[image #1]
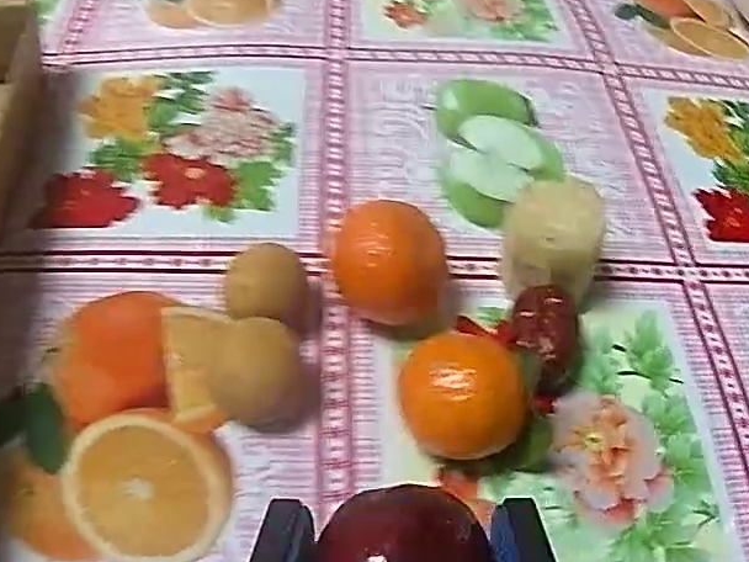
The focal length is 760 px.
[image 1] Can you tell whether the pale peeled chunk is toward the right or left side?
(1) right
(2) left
1

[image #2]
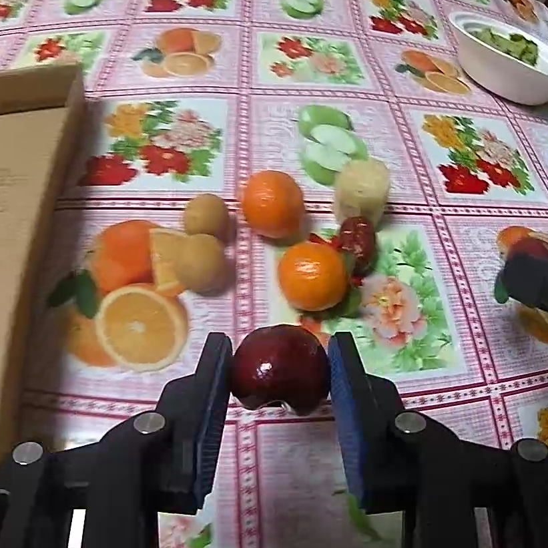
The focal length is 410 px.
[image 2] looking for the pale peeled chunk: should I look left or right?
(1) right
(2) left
1

